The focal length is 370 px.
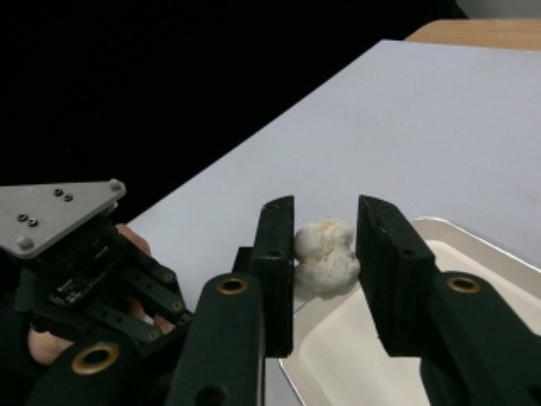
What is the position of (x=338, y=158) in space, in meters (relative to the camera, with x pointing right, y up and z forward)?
(0.076, 0.049, 0.401)

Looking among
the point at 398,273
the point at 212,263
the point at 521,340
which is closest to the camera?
the point at 521,340

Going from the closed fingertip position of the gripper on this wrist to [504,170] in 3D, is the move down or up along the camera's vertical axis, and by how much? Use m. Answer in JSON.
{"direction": "up", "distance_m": 0.034}

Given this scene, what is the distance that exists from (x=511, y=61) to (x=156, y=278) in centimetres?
40.6

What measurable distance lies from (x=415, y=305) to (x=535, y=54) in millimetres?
412

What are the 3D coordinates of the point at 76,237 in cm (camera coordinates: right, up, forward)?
(-9.0, -1.6, 17.6)

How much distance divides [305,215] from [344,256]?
27.3cm

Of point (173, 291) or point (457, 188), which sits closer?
point (173, 291)

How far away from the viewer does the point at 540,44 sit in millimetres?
393

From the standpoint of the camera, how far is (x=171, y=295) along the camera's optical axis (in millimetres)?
200

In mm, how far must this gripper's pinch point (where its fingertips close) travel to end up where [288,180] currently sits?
310

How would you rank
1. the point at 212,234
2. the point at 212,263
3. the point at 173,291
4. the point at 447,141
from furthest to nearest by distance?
the point at 212,234
the point at 212,263
the point at 447,141
the point at 173,291

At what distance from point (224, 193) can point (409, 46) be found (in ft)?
1.113

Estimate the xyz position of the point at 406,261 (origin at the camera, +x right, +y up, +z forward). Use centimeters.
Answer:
(2.7, -1.1, 7.0)

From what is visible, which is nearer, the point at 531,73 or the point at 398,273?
the point at 398,273

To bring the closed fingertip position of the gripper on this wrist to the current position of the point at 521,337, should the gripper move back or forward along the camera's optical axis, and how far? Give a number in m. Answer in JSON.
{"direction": "back", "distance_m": 0.060}

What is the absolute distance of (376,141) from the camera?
15.31 inches

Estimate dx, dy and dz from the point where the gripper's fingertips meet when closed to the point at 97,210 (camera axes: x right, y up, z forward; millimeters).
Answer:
(-96, 5, 63)

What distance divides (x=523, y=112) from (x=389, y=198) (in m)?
0.141

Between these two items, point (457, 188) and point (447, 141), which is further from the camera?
point (447, 141)

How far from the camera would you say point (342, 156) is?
0.400 meters

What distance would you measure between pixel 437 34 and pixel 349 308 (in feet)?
1.559

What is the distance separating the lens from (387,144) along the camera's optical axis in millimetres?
375

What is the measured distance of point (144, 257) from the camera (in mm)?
212

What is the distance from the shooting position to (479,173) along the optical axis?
285 millimetres

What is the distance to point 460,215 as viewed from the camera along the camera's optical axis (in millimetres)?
266

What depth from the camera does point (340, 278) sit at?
83mm
